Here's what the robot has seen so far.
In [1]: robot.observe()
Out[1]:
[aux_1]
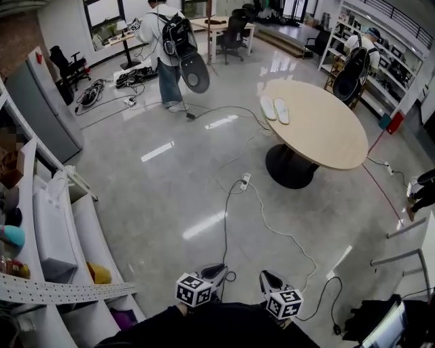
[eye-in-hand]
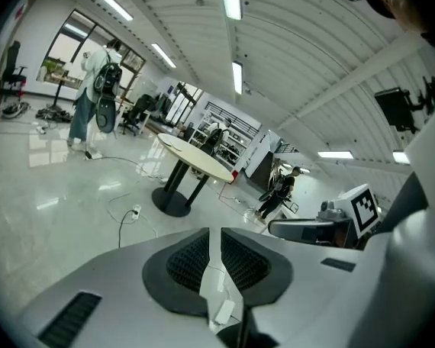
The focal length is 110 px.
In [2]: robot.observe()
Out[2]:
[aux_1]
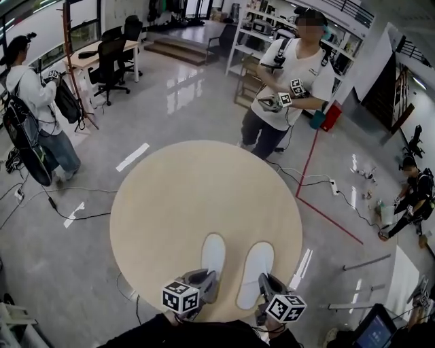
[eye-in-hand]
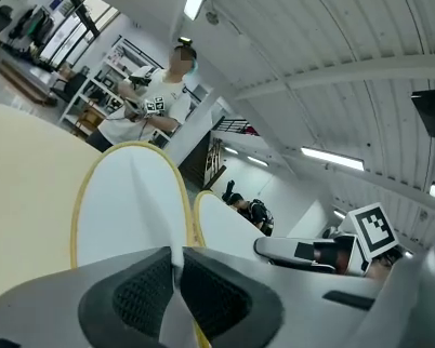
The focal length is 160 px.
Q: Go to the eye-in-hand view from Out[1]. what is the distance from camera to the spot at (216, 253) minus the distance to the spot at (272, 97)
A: -5.0ft.
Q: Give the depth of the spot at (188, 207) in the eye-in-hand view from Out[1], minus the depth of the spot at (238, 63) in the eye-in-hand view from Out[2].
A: -3.7ft.
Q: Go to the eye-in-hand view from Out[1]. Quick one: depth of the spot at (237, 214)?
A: 7.8ft.
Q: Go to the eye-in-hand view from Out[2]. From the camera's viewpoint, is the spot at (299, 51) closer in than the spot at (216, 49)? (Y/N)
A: Y.
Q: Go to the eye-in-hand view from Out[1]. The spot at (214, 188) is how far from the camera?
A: 9.4ft.
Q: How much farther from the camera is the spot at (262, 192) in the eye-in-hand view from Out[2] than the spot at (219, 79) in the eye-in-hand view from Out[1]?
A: 8.9ft.
